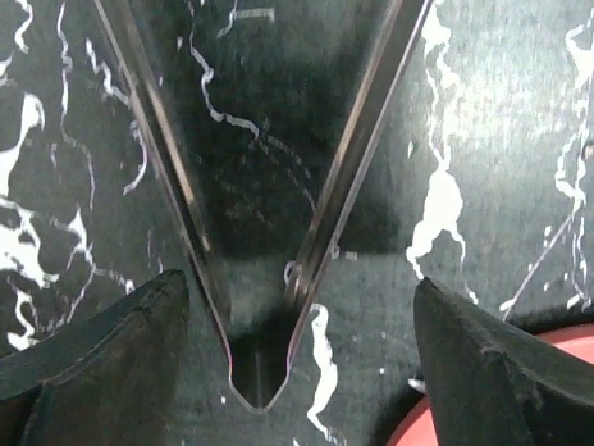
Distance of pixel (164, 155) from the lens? About 0.146 m
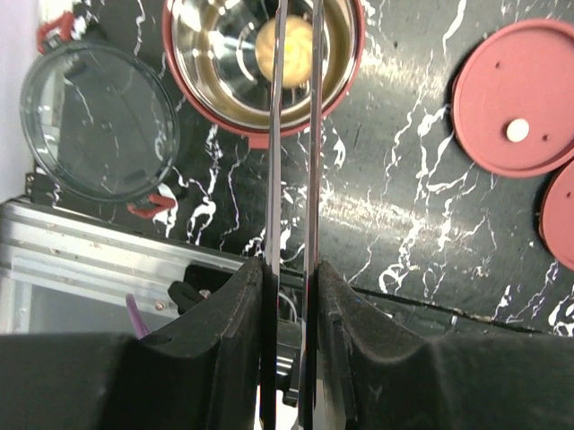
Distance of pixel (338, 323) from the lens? About 0.084 m
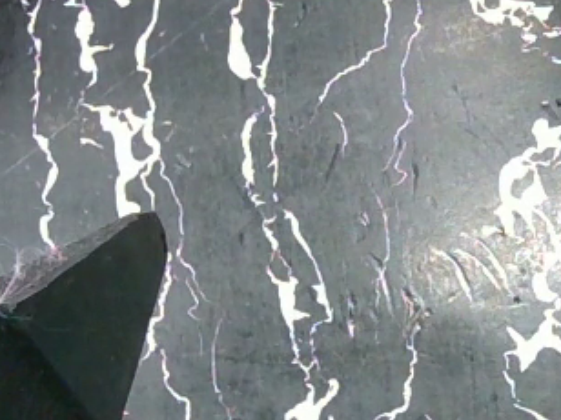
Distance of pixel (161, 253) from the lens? About 0.156 m
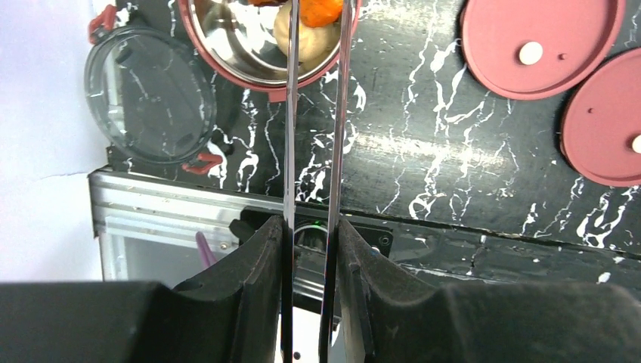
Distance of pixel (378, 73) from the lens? About 0.353 m
